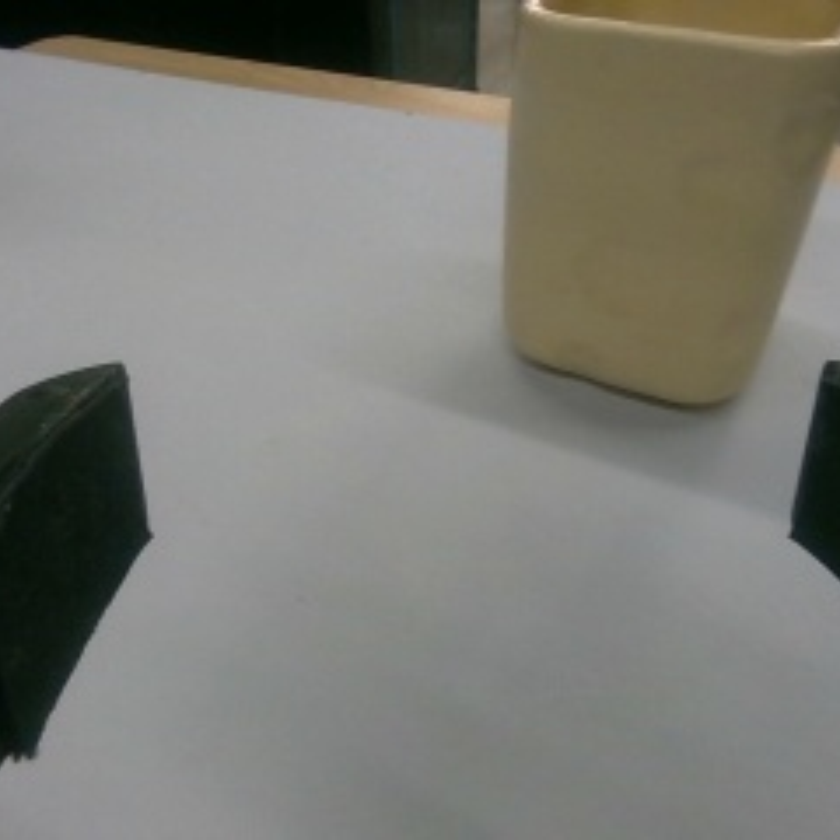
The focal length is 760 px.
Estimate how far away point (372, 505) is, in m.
0.217
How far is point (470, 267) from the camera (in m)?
0.310
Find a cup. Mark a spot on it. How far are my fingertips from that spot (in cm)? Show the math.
Where the fingertips would meet: at (475, 463), depth ≈ 11.2 cm
Cup: at (680, 96), depth ≈ 18.0 cm
Ahead = object depth − fingertip depth = 18.0 − 11.2 = 6.8 cm
Right of the fingertips ≈ 5.4 cm
Down from the fingertips ≈ -8.3 cm
Straight-line distance = √(ahead² + right² + down²) = √(6.8² + 5.4² + (-8.3)²) = 12.0 cm
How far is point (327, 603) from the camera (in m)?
0.194
